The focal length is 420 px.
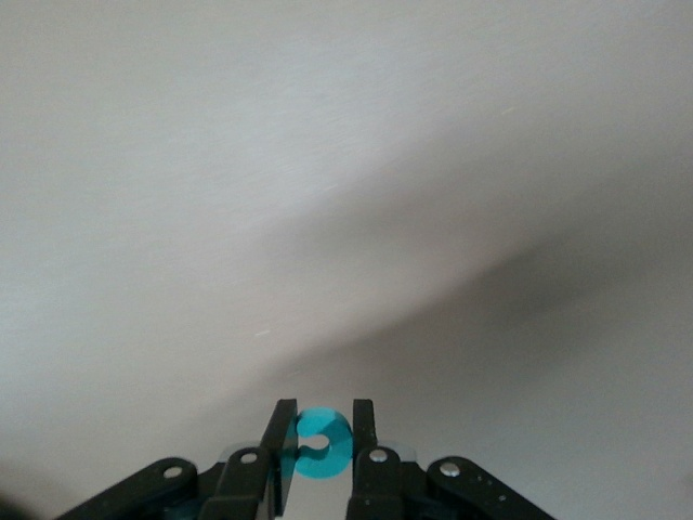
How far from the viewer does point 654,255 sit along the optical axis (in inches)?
8.03

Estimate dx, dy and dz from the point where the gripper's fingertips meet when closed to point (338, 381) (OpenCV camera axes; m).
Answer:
(0.004, 0.002, 0.065)

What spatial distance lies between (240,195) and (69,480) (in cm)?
20.9

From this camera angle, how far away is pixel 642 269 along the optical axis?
8.10 inches

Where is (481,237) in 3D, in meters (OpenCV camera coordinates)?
(0.065, -0.013, 0.207)

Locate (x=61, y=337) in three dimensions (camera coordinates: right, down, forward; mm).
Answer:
(-163, 41, 234)

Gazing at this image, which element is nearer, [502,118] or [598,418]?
[502,118]

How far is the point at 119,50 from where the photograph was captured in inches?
7.76

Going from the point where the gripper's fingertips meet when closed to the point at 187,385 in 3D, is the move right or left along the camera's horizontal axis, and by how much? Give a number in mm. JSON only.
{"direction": "left", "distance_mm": 81}

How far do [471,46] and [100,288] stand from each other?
8.80 inches

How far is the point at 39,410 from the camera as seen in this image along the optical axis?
0.806 feet

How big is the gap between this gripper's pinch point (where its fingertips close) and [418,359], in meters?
0.08

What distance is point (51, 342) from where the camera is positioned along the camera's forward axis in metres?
0.23

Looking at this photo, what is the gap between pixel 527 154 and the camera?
0.644ft

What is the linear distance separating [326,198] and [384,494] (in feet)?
0.47

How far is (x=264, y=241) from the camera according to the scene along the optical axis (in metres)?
0.21

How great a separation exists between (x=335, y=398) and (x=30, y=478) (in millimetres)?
198

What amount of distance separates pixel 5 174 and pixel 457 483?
25.4 cm

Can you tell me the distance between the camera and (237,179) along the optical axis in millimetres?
208

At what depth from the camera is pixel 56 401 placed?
0.24m

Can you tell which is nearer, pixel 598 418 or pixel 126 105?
pixel 126 105

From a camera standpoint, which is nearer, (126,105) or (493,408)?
(126,105)

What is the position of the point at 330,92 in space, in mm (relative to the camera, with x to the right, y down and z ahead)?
(-9, -80, 196)

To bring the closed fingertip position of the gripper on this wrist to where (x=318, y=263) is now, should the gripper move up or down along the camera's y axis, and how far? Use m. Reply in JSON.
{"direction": "up", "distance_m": 0.063}

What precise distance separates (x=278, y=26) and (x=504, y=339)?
18.8cm
